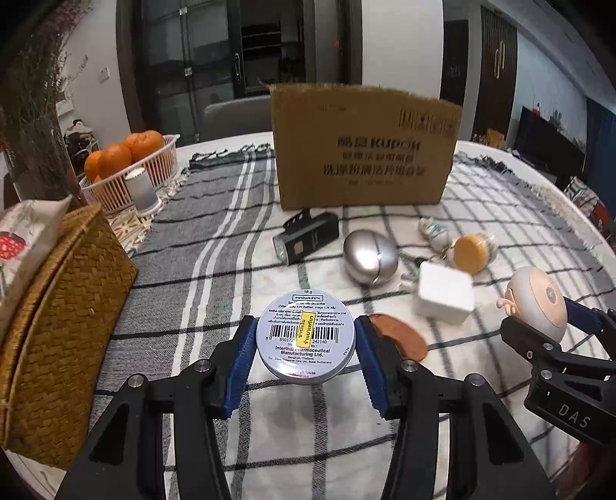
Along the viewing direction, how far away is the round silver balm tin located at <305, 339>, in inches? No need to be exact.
Approximately 4 inches.
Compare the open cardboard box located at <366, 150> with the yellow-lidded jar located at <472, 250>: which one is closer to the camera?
The yellow-lidded jar.
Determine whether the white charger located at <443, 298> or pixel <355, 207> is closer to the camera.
The white charger located at <443, 298>.
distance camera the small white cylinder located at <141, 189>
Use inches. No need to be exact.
Approximately 11 inches.
